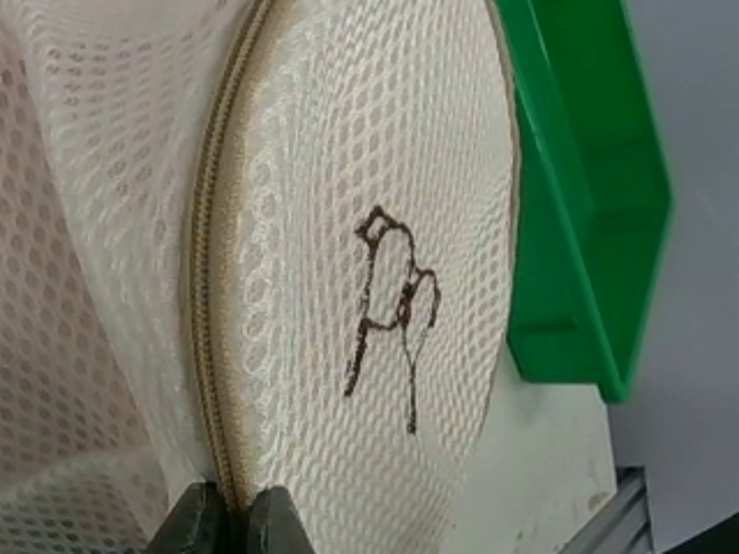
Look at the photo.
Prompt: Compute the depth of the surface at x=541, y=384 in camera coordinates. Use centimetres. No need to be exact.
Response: 61 cm

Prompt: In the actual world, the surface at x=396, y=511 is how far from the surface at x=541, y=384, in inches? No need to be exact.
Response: 17 in

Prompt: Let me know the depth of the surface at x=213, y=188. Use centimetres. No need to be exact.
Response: 14 cm

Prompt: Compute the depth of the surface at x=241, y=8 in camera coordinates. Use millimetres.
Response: 146 mm

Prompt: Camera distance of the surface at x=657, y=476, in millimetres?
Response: 762 mm

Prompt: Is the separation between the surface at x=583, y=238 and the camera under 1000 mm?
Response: yes

